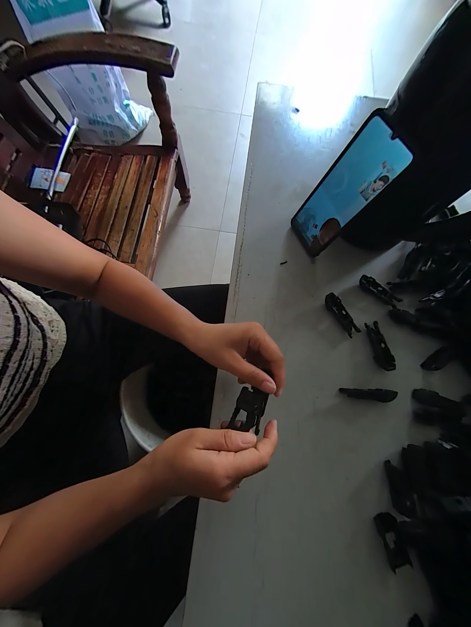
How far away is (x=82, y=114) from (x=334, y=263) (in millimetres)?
1481

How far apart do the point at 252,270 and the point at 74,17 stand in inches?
53.77

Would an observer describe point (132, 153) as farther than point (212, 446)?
Yes

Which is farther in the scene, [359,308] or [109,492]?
[359,308]

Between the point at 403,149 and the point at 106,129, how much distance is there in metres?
1.429

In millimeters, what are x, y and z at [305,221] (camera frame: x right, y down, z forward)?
(114, -150, 341)

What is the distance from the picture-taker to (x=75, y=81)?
0.948 m

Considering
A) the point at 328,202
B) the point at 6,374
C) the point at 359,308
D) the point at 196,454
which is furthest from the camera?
the point at 359,308

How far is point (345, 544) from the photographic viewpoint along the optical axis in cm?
25.9

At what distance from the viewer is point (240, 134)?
1.214 meters

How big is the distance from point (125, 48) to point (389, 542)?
1.133 metres

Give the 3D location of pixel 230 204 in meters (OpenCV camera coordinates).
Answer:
(-0.026, -0.567, 1.090)

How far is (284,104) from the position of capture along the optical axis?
1.500 feet

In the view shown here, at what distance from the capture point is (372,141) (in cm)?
23.4

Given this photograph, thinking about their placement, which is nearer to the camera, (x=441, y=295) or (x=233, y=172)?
(x=441, y=295)

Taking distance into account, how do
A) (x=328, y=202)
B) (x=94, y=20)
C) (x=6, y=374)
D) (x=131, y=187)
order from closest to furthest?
(x=6, y=374)
(x=328, y=202)
(x=131, y=187)
(x=94, y=20)

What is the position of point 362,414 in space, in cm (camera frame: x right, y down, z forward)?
(18.0, 14.3, 29.5)

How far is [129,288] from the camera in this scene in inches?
10.98

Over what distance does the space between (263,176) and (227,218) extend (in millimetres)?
762

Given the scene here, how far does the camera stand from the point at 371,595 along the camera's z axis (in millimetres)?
245

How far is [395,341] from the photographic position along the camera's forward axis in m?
0.325

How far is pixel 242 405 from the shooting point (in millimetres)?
221

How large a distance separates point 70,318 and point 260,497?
1.563ft
